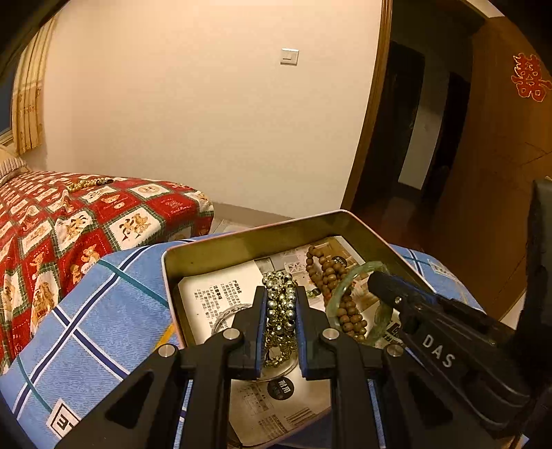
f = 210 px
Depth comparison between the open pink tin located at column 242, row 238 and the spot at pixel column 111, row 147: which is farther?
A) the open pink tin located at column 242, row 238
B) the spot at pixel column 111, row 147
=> B) the spot at pixel column 111, row 147
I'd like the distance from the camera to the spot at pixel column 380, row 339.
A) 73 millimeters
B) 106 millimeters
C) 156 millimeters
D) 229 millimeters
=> C) 156 millimeters
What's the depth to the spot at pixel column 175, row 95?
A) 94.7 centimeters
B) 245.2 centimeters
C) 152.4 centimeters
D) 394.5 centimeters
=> A) 94.7 centimeters
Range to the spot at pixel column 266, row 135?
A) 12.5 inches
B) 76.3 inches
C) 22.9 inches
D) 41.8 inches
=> D) 41.8 inches
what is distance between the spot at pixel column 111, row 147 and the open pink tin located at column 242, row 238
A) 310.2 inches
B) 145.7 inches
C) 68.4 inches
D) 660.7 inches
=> C) 68.4 inches
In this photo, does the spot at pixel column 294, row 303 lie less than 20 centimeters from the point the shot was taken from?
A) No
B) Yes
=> B) Yes
